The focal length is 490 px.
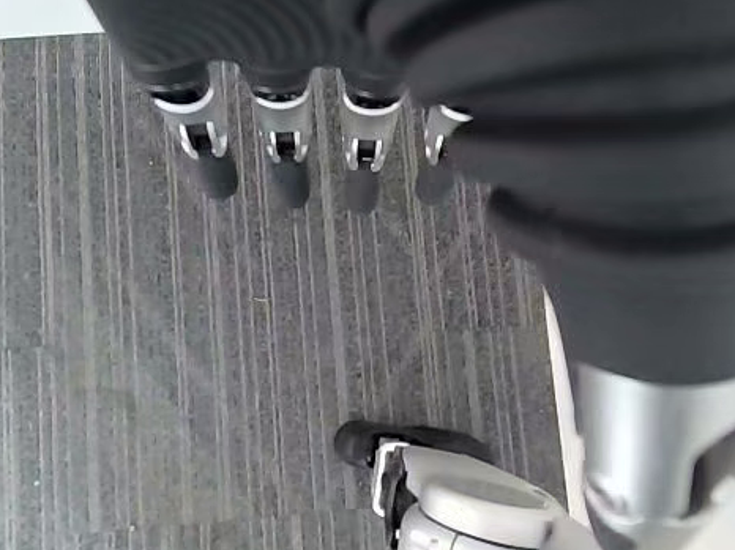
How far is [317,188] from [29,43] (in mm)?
416

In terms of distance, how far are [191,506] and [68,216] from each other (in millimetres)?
392

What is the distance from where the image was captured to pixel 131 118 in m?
0.656

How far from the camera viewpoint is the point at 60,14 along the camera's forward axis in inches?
25.02

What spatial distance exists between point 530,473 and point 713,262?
627 mm

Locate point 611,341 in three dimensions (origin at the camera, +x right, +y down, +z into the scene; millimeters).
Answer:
(31, 9, 62)

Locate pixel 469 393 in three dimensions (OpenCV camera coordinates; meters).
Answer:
(0.130, 0.151, 0.616)

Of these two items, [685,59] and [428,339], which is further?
[428,339]

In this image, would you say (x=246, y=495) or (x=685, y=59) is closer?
(x=685, y=59)

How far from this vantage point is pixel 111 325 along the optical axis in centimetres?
61.5

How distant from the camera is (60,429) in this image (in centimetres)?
59.6

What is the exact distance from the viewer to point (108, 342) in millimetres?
612

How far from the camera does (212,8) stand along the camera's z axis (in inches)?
2.89

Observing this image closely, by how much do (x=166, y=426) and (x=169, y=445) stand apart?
0.023m

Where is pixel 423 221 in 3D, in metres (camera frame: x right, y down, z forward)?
(0.074, -0.069, 0.651)

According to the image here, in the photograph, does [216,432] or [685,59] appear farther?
[216,432]

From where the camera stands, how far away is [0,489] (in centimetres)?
58.4

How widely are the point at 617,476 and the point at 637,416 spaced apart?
0.041ft

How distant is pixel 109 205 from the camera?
25.10 inches

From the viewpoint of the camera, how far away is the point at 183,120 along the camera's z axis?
14.5 cm

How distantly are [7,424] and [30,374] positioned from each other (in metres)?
0.066
